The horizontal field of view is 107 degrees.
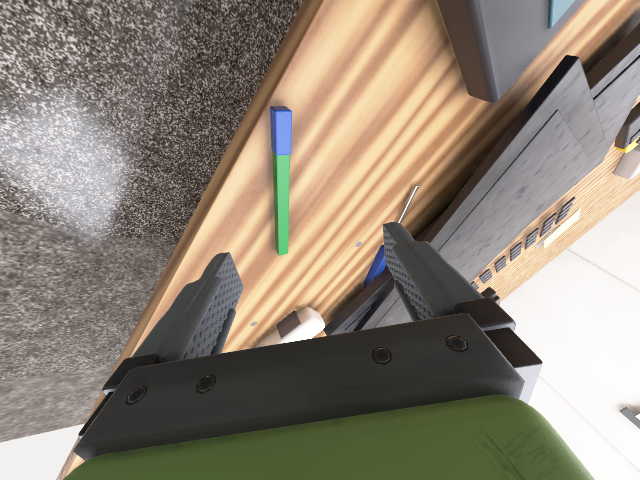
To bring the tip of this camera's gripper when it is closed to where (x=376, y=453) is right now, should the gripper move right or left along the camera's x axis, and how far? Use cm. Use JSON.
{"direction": "right", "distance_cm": 1.6}

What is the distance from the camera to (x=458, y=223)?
50.1cm

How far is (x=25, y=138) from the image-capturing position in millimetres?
718

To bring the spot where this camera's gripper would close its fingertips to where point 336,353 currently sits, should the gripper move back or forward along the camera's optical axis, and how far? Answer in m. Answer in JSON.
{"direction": "back", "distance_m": 0.093}

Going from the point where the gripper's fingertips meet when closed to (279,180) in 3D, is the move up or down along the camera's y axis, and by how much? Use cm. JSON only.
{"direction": "up", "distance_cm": 8.9}

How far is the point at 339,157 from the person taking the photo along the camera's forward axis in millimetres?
356

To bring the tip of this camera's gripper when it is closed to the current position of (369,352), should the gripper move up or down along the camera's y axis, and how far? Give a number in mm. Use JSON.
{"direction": "down", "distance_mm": 17}

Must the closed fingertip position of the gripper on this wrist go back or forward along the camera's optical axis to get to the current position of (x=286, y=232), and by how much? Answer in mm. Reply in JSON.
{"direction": "forward", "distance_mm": 226}

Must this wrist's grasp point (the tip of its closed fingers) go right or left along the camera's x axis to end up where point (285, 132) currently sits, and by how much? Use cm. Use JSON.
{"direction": "left", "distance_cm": 3.3}

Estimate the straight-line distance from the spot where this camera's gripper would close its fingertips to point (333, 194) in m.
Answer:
0.261

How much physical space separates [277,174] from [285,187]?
0.91 inches

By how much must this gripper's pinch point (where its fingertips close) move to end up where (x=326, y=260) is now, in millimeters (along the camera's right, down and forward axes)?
(20, 33, 353)

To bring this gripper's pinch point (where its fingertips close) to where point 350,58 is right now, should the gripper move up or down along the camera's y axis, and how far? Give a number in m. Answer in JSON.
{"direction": "up", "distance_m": 0.221}

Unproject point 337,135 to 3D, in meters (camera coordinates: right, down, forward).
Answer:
(0.024, -0.145, 0.332)

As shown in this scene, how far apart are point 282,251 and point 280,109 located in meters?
0.215

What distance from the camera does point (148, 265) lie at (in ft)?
3.825

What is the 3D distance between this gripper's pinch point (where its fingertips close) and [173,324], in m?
0.081

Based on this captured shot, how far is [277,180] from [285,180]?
1.1 cm

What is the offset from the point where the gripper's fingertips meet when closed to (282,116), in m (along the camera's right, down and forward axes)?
(-0.035, -0.147, 0.111)

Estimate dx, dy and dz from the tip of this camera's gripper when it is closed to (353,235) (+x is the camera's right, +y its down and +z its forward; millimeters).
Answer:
(76, -20, 341)
